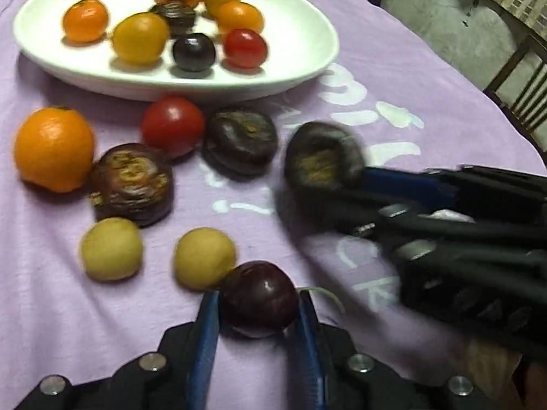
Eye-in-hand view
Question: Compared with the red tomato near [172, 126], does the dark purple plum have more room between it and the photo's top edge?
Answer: yes

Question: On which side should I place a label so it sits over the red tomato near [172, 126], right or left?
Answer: left

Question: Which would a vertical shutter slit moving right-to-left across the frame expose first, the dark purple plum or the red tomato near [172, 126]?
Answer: the dark purple plum

